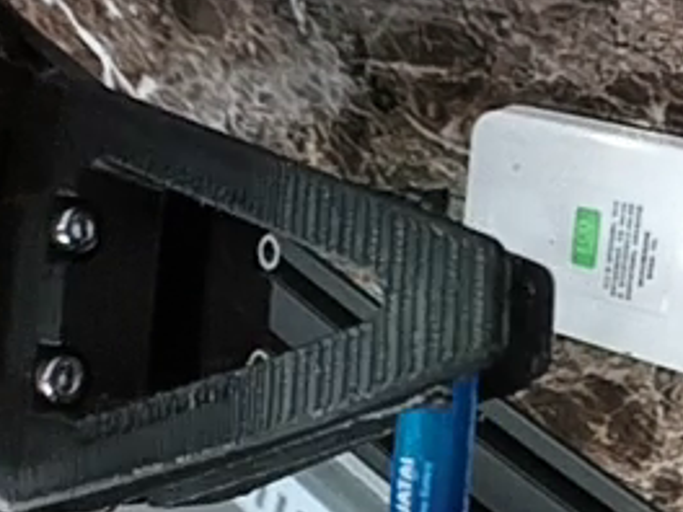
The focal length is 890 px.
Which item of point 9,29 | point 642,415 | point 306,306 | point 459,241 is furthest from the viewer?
point 9,29

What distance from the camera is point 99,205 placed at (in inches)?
5.18

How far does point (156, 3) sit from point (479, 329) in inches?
10.67

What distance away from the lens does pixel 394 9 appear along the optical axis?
259 millimetres

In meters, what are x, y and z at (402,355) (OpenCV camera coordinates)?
(0.007, 0.012, 0.109)

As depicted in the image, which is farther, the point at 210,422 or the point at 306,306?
the point at 306,306

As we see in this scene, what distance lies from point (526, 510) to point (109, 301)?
17.6 centimetres

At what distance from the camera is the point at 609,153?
0.664 feet

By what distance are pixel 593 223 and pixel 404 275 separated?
4.40 inches

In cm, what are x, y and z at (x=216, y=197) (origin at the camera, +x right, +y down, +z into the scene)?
(-1.8, -0.8, 12.3)

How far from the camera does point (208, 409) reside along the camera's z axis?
0.387 ft

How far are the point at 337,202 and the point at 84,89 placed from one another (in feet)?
0.15

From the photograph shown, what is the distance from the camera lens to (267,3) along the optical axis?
11.61 inches

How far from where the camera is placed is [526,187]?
0.721 ft

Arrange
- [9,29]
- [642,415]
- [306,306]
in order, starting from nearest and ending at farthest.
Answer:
[642,415], [306,306], [9,29]

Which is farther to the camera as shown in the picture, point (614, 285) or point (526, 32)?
point (526, 32)

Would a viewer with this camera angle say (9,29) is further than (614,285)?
Yes

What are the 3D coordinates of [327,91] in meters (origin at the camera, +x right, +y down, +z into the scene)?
(-0.005, -0.053, 0.284)

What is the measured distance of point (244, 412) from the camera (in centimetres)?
11.6

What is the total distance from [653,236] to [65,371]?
0.14 meters

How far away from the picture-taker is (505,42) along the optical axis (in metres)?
0.23

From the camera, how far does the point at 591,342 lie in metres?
0.22

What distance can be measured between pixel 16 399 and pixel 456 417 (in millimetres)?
66
